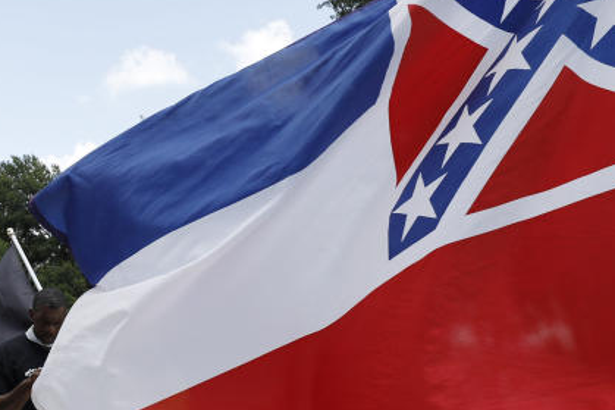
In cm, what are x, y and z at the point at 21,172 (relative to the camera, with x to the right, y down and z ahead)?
(-1951, -219, 6470)

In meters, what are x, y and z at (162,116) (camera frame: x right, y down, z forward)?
(-0.55, -0.33, 3.60)

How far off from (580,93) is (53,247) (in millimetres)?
59037

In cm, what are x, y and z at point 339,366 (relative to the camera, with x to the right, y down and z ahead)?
(9, 48, 294)

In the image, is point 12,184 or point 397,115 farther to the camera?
point 12,184

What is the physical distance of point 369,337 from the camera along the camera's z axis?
295 cm

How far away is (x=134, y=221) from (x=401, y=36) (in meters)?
1.13

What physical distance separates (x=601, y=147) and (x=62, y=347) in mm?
1821

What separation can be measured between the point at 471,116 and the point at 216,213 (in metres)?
0.90

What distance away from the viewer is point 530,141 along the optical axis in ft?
9.93

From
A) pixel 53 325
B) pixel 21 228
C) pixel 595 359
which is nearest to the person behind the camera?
pixel 595 359

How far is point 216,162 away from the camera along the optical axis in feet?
11.0

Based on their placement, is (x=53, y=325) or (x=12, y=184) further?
(x=12, y=184)

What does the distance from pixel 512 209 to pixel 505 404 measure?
0.58m

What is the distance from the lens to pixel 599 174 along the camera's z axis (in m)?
2.95

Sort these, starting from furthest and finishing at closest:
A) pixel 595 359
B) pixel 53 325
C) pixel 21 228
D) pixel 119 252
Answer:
1. pixel 21 228
2. pixel 53 325
3. pixel 119 252
4. pixel 595 359

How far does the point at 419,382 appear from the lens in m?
2.88

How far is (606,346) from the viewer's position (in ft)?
9.21

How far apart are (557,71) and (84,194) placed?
5.66 feet

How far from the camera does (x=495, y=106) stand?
3.09 m

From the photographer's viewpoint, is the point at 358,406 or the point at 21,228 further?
the point at 21,228

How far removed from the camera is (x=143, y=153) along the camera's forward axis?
354cm

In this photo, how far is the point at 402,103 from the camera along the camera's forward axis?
126 inches
